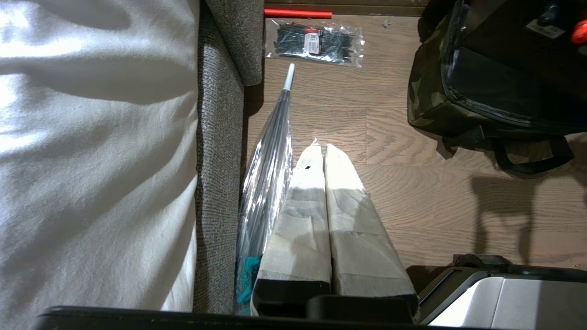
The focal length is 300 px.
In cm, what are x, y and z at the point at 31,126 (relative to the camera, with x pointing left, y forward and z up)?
(11.6, 13.5, 1.9)

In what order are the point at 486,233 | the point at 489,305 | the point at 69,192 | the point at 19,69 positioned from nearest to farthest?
the point at 19,69 < the point at 69,192 < the point at 489,305 < the point at 486,233

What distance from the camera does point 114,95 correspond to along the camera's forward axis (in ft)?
0.62

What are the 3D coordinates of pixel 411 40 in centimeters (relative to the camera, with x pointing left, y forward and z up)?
(-29.7, 71.7, 31.3)

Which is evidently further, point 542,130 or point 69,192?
point 542,130

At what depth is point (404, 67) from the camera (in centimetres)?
70.6

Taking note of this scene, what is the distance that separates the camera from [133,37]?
0.21 m

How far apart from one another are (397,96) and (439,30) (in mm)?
159

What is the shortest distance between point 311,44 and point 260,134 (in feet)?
0.83

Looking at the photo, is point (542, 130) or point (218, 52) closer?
point (218, 52)

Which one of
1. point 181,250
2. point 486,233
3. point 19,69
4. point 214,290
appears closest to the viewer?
point 19,69

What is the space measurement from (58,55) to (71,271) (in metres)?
0.11

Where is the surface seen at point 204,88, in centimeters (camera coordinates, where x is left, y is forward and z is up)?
(10.4, 36.5, 9.9)

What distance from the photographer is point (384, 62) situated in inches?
27.96

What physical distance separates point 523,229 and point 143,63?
2.524 ft

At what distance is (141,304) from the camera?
0.21 m

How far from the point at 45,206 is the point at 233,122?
365 mm

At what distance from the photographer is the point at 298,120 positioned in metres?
0.69

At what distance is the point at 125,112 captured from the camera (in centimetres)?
20.2

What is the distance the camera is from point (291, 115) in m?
0.69

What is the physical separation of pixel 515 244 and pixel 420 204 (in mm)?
217

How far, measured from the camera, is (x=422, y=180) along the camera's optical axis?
65.7 centimetres

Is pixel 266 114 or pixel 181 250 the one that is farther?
pixel 266 114
